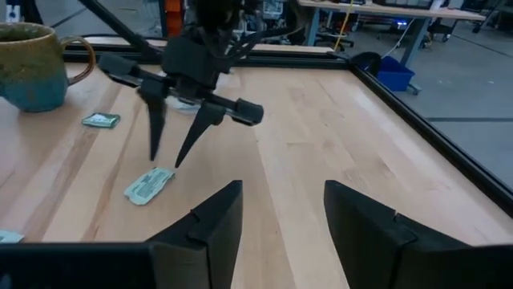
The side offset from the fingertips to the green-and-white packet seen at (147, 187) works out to 14.1 centimetres left.
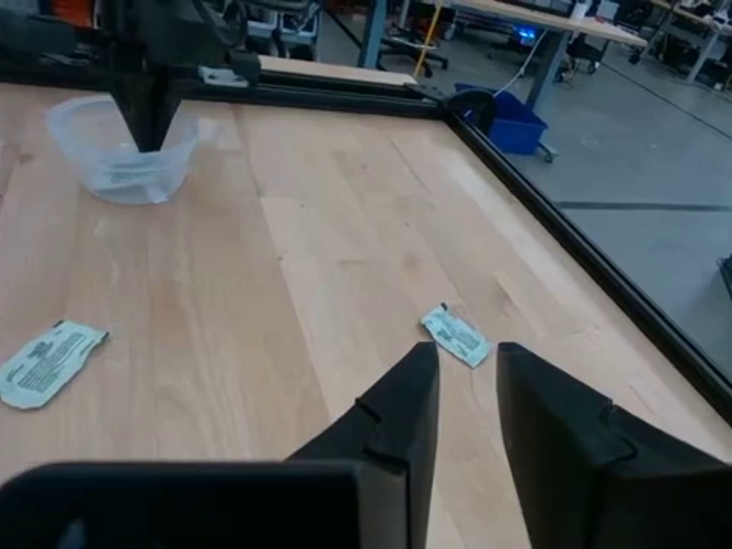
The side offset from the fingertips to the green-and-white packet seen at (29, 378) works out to 21.8 centimetres left.
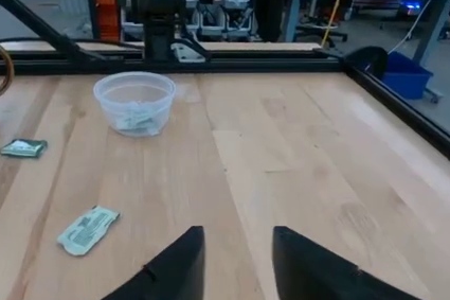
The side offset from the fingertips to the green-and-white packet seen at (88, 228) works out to 11.8 centimetres left.
